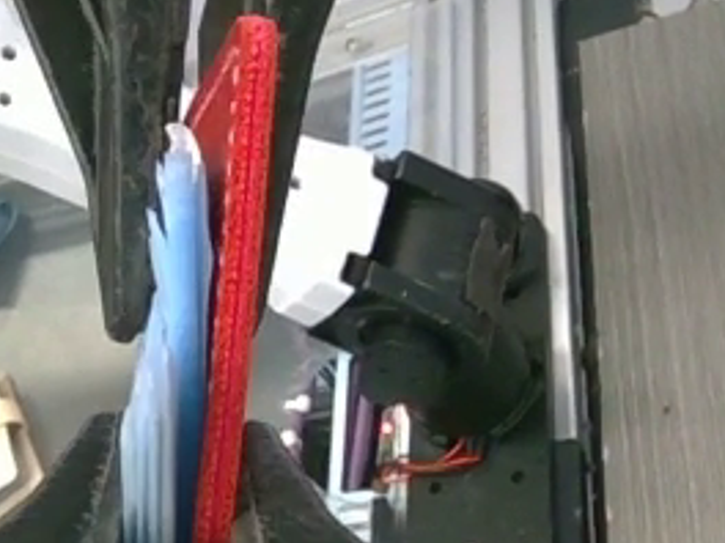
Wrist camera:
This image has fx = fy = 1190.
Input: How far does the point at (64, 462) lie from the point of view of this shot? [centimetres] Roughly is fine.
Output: about 12 centimetres
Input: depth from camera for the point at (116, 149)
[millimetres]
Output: about 163 millimetres
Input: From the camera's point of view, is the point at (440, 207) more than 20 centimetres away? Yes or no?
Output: yes
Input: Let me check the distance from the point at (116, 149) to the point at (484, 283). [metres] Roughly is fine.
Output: about 0.34 metres
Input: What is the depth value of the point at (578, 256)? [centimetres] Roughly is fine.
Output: about 63 centimetres
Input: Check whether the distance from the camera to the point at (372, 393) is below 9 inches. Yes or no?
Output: no
